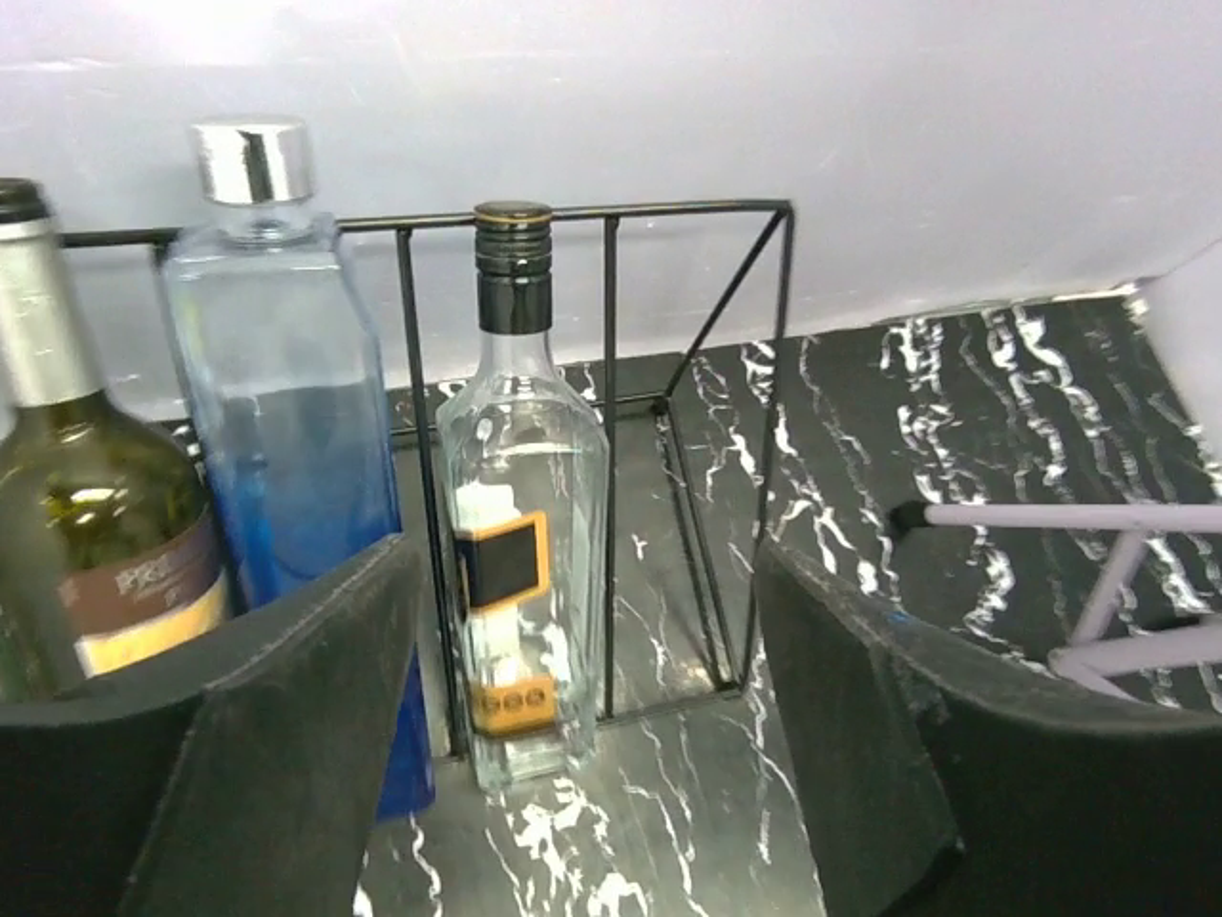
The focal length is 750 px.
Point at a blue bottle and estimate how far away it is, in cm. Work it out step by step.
Location: (273, 335)
Opposite edges: (184, 377), (372, 327)
Size in pixels = √((372 − 184)² + (377 − 327)²) = 195 px
Physical size ≈ 6.0 cm
Depth = focal length × physical size ÷ size in pixels = 750 × 6.0 ÷ 195 = 23.1 cm
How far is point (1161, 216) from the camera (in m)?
0.566
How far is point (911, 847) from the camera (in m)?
0.074
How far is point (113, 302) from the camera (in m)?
0.356
